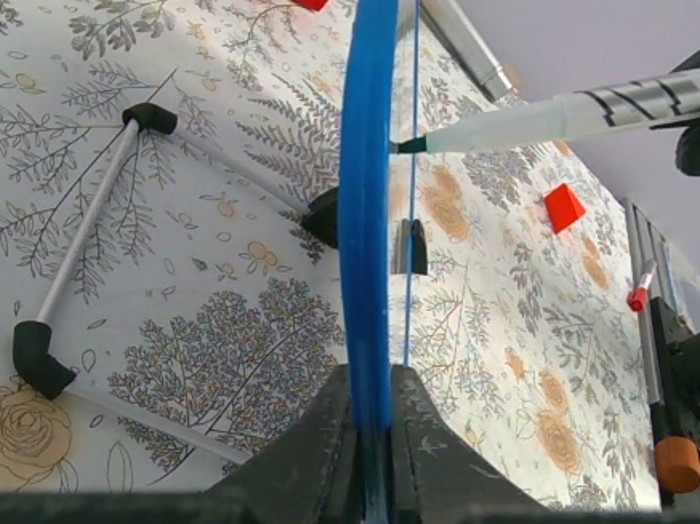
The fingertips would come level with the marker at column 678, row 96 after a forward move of 43 mm.
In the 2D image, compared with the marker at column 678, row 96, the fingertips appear lower.
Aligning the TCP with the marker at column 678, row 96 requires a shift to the right.
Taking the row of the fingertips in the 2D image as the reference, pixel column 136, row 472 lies below it.
